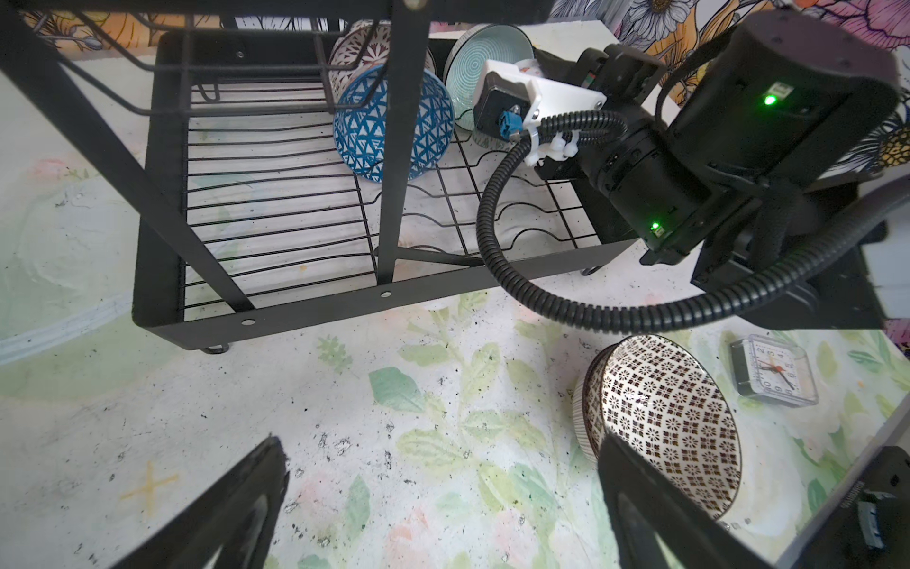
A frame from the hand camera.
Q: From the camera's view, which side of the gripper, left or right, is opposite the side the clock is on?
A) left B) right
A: A)
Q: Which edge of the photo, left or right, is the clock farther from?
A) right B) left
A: B)
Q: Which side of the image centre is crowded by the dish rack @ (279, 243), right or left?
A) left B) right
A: A)
